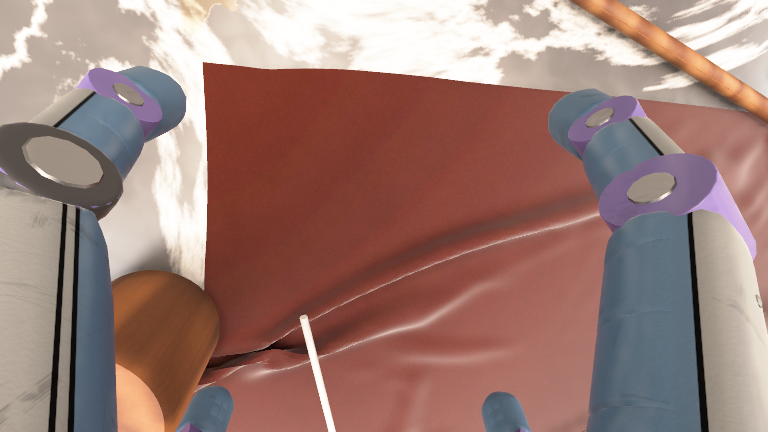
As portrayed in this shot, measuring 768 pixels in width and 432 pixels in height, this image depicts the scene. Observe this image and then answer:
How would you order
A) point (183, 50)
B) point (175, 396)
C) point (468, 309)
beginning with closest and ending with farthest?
point (175, 396) < point (183, 50) < point (468, 309)

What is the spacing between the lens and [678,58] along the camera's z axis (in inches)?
12.32

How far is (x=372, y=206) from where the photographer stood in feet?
1.004

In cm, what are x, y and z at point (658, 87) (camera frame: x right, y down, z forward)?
(24.5, -11.5, 33.2)

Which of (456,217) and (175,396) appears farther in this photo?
(456,217)

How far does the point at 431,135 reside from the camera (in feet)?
0.990

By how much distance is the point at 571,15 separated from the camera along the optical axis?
302 millimetres

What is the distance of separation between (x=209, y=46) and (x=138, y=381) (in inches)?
8.40

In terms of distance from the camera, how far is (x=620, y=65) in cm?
32.0

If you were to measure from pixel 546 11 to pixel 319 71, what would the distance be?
18.8cm

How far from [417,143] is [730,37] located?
304 millimetres

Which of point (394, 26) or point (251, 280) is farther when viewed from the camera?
point (251, 280)

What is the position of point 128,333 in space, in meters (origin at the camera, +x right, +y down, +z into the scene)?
(-0.142, 0.065, 0.207)

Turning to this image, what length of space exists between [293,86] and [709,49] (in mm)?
367

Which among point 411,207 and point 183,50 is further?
point 411,207

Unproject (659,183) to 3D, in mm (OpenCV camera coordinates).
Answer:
(56, -7, 76)

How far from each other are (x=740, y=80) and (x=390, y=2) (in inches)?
12.57

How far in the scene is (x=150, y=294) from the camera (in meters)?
0.250

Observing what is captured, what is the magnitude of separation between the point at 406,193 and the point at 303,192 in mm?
84

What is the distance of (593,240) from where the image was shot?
356 mm

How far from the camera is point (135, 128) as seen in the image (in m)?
0.099

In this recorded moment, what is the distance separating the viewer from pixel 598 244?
35.8 centimetres

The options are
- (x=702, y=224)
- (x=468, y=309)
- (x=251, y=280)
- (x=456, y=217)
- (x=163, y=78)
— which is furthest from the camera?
(x=468, y=309)
